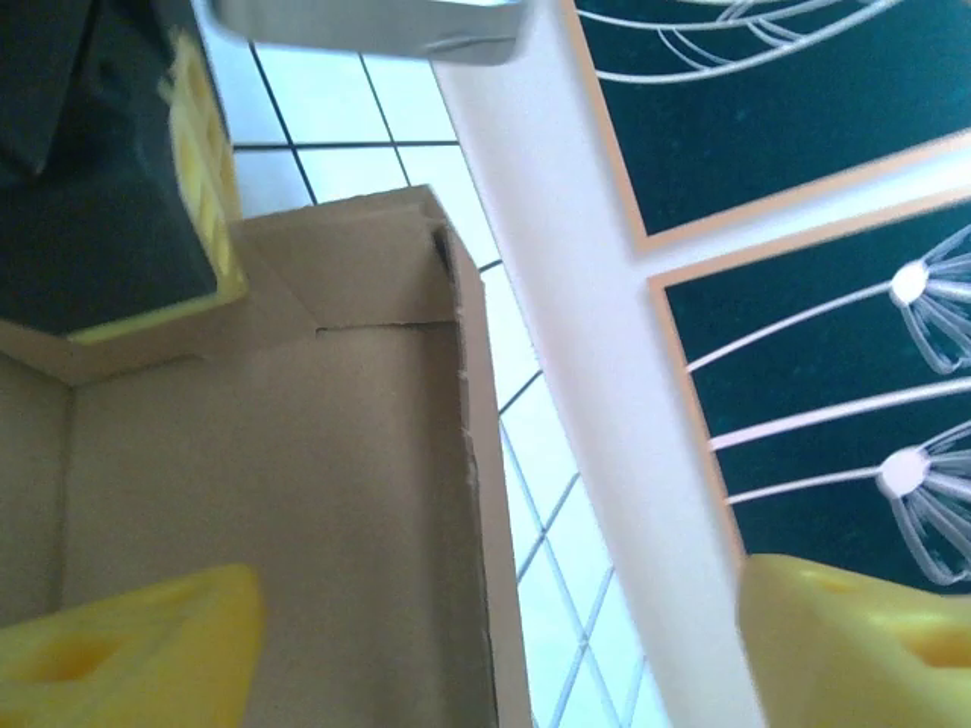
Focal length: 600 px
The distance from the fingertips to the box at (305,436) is 3.6 in.
